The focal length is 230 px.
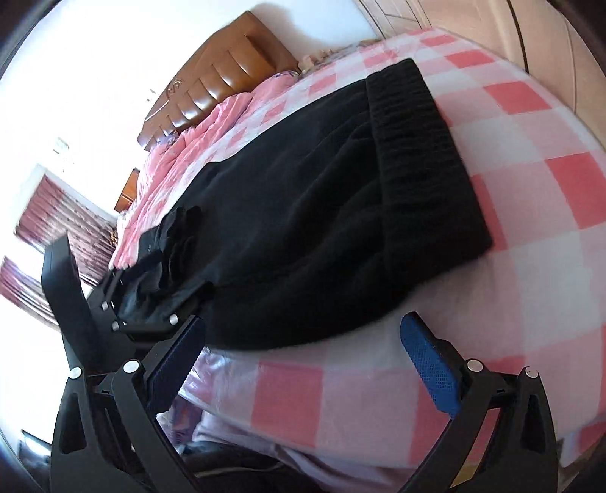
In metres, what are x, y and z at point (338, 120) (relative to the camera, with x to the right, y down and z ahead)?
(0.033, -0.129, 0.201)

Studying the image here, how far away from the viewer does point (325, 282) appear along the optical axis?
0.451 feet

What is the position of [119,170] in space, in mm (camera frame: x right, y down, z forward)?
(-2565, -1120, 2335)

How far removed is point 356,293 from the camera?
12.5 centimetres

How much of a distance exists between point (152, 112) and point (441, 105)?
2446mm

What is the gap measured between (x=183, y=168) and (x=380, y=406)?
121.0 cm

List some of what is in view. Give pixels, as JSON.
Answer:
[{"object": "ribbed waistband", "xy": [417, 151]}, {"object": "curtained window", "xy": [56, 212]}]

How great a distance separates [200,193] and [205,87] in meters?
1.655

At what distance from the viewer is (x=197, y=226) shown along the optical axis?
0.295 metres

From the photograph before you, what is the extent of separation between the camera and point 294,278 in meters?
0.151

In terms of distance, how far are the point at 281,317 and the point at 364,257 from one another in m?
0.065

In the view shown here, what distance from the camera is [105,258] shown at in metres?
3.142

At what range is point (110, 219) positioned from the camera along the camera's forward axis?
3257 millimetres

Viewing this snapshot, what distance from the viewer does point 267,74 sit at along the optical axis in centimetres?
125.5

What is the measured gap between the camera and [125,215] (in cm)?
289.9

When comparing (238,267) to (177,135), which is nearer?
(238,267)

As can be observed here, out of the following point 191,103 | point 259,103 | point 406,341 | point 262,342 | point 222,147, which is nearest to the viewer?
point 406,341

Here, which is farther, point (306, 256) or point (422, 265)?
point (306, 256)
